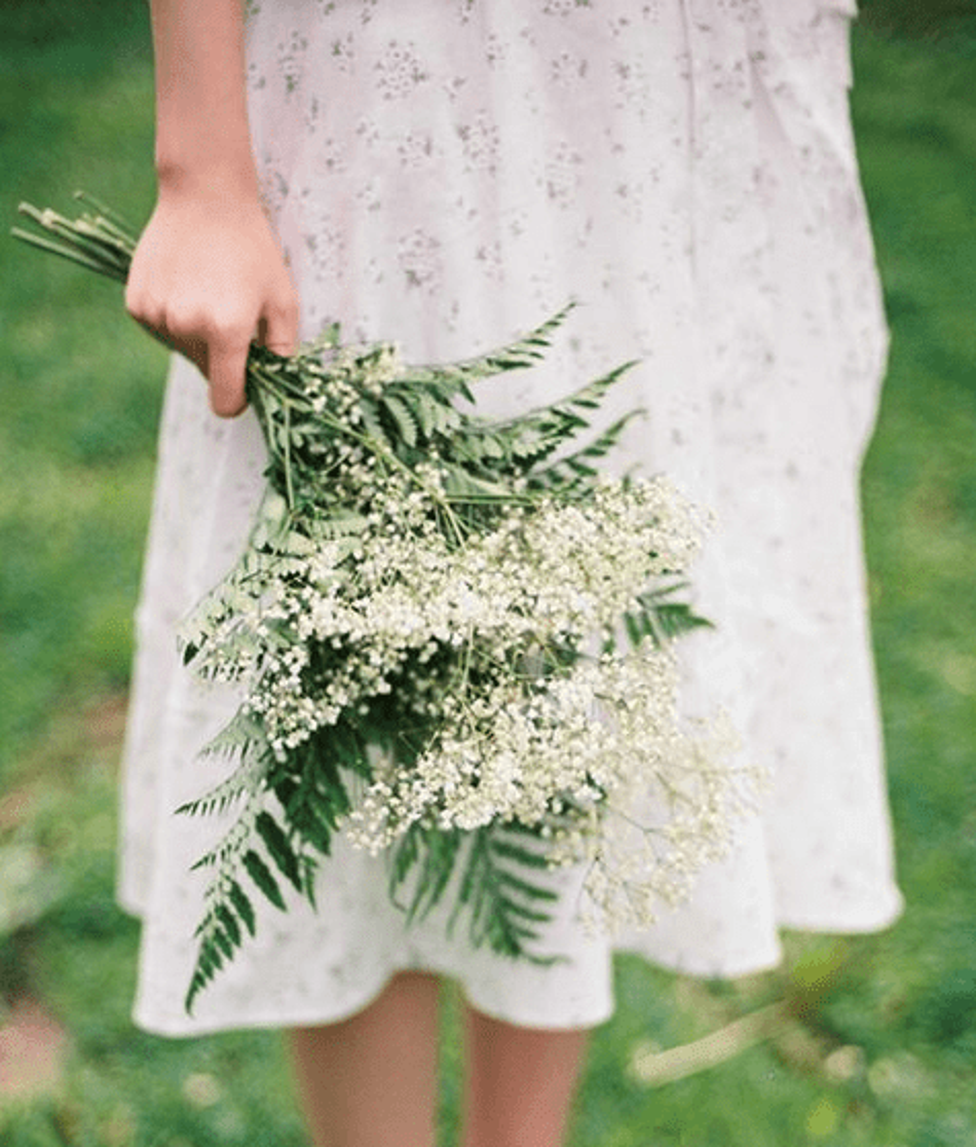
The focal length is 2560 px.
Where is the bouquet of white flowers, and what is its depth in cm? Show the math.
Position in the image: (448, 646)
Opposite edges: (91, 202), (603, 923)
Span in the image = √((603 − 91)² + (923 − 202)²) = 884 px
Physical span ≈ 50.0 cm
Depth = focal length × physical span ÷ span in the image = 2560 × 50.0 ÷ 884 = 144.8 cm
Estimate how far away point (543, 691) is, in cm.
143.4
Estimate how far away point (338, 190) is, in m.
1.537
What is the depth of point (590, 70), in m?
1.541
